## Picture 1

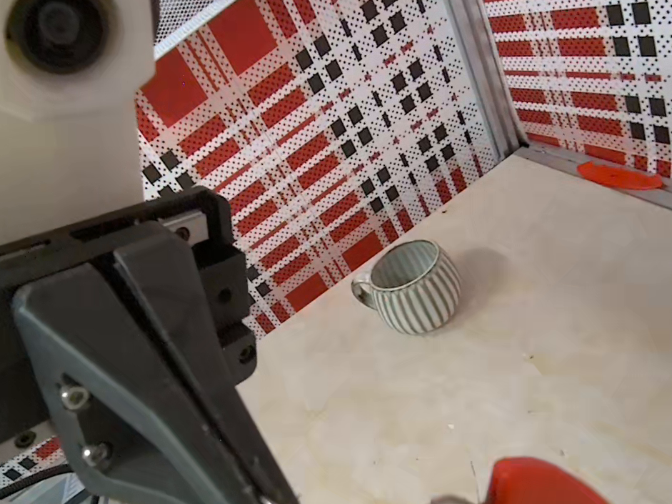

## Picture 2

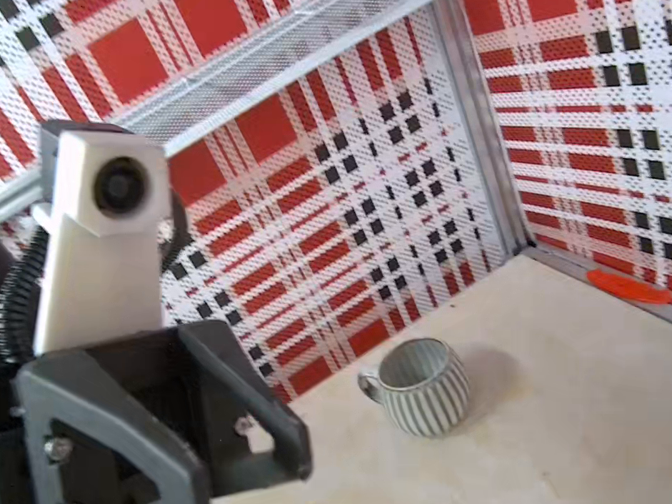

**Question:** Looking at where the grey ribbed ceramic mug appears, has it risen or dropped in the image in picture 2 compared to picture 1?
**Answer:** dropped

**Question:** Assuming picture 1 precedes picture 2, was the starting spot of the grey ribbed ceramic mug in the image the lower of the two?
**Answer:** no

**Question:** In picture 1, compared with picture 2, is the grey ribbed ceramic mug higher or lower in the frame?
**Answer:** higher

